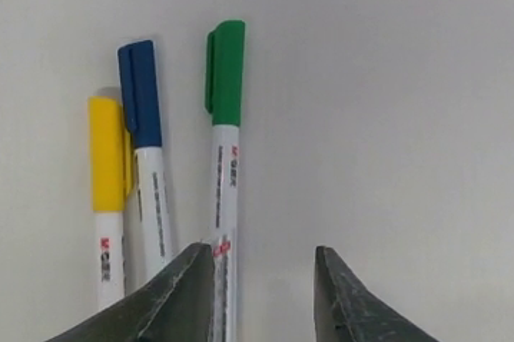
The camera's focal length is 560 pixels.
With x increasing rightward in the image, would sorting the list [the blue-capped pen near (136, 57), the green cap near (225, 40)] by descending x leave it unchanged?
(1) no
(2) yes
Answer:
(1) no
Were the photo printed and hung upside down on a wall, which of the yellow-capped pen near (110, 148) or the blue-capped pen near (136, 57) would be seen nearer the ceiling?
(1) the yellow-capped pen
(2) the blue-capped pen
Answer:
(1) the yellow-capped pen
Would the left-right distance between the green cap near (225, 40) and the yellow-capped pen near (110, 148) start shrinking if the green cap near (225, 40) rolled toward the left of the picture?
(1) yes
(2) no
Answer:
(1) yes
If the photo is cropped starting at the upper edge, would the blue-capped pen near (136, 57) be removed before the yellow-capped pen near (110, 148)?
(1) no
(2) yes
Answer:
(2) yes
If the yellow-capped pen near (110, 148) were knocked straight sideways toward the closer of the photo's left and right edges, which edge would it head for, right or left?
(1) left
(2) right
Answer:
(1) left
